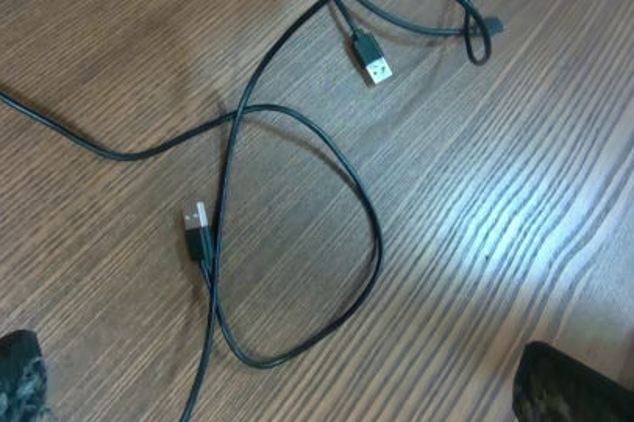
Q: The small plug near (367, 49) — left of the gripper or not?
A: no
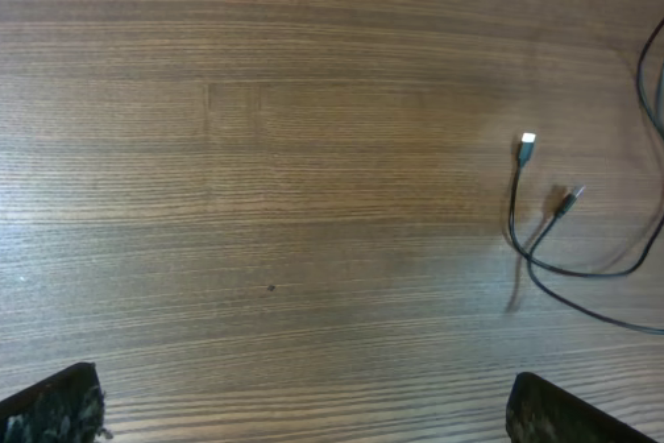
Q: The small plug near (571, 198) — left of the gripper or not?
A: no
